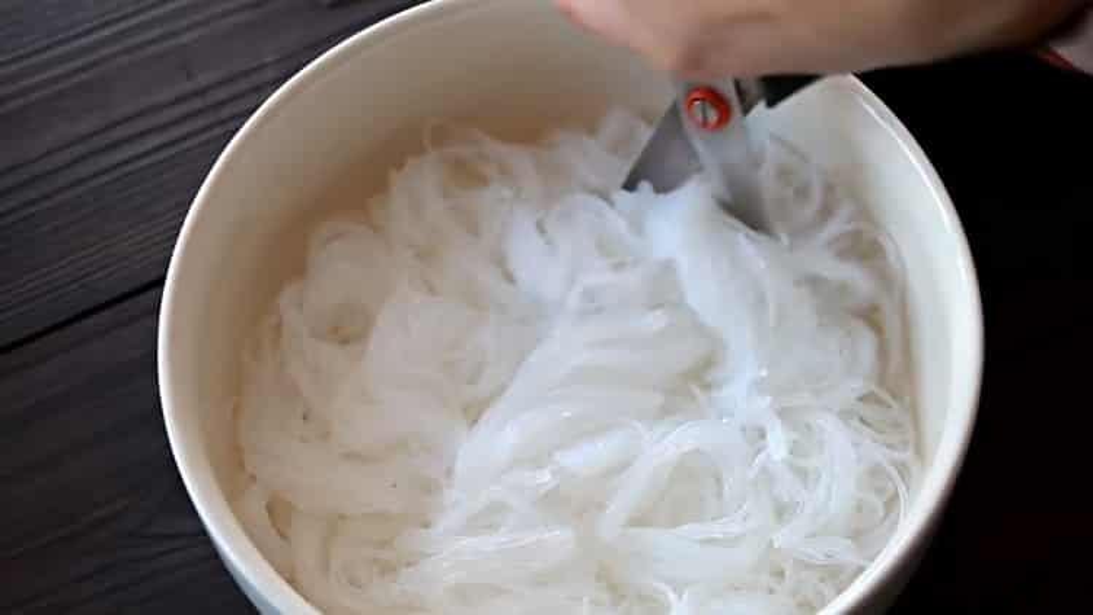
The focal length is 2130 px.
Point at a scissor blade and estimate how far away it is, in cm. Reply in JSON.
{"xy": [665, 156], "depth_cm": 62.3}
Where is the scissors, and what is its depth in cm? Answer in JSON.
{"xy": [714, 142], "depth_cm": 60.2}
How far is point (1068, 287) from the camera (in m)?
0.642
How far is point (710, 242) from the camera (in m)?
0.615
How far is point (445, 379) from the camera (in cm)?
61.5
